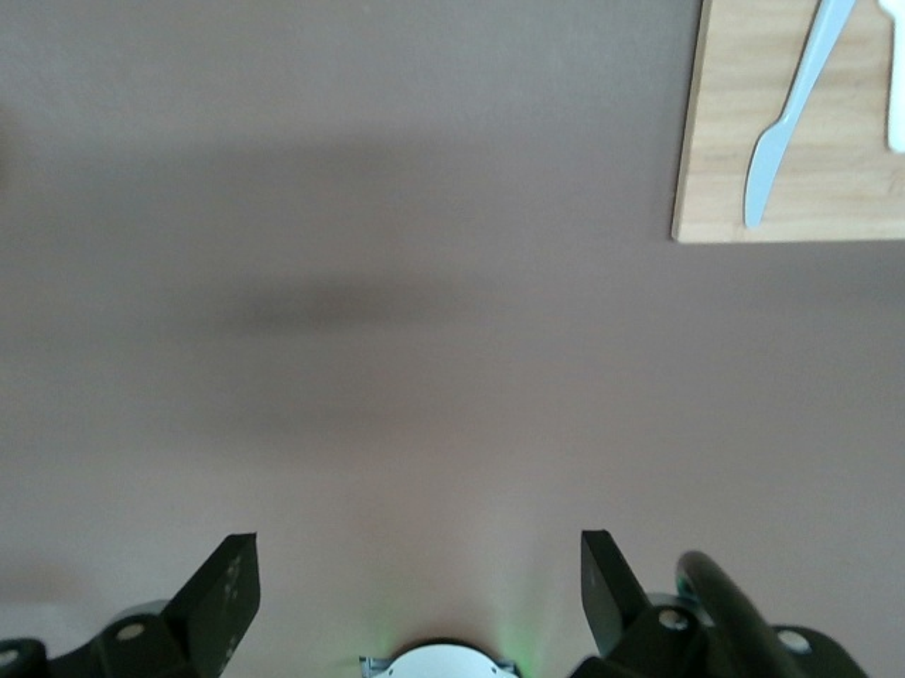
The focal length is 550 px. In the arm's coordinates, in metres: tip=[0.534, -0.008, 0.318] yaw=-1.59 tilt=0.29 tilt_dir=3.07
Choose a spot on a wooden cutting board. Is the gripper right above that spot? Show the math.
Wooden cutting board: pixel (840, 182)
Where the gripper would land: (444, 260)
Error right in the picture: about 0.309 m
Error up in the picture: about 0.064 m
Picture right, in the arm's axes = (cos(yaw), sin(yaw)) = (cos(-1.59), sin(-1.59)) = (-0.019, -1.000)
Picture up, in the arm's axes = (-sin(yaw), cos(yaw)) = (1.000, -0.019)
Move = error right * picture right + error up * picture up = 0.309 * (-0.019, -1.000) + 0.064 * (1.000, -0.019) = (0.058, -0.310) m
New position = tip + move = (0.534, -0.008) + (0.058, -0.310) = (0.592, -0.318) m
Distance to move = sqrt(0.058^2 + (-0.310)^2) = 0.315 m
Lined up (within 0.02 m)? 0.315 >= 0.02, so no
